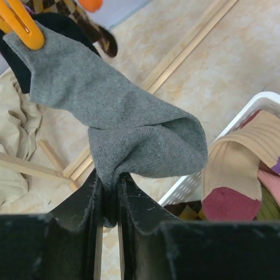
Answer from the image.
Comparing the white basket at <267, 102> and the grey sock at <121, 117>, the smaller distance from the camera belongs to the grey sock.
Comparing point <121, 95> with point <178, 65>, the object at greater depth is point <178, 65>.
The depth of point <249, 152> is thirty-five centimetres.
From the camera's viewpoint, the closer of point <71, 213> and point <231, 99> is point <71, 213>.
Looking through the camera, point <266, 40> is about forty-seven centimetres away.
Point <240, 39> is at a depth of forty-nine centimetres.
